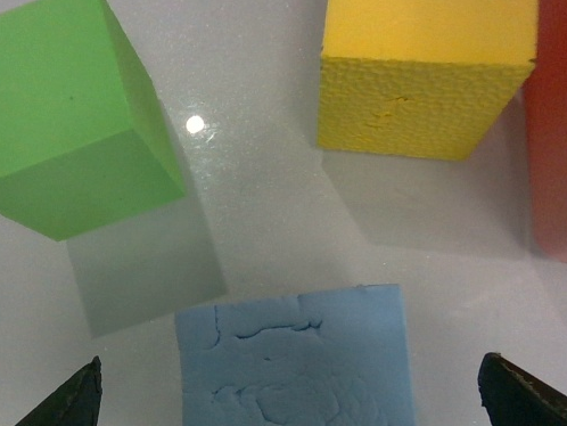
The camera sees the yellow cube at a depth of 13 cm.
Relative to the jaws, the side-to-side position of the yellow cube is 5 cm to the right.
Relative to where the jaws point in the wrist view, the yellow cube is 5 cm up.
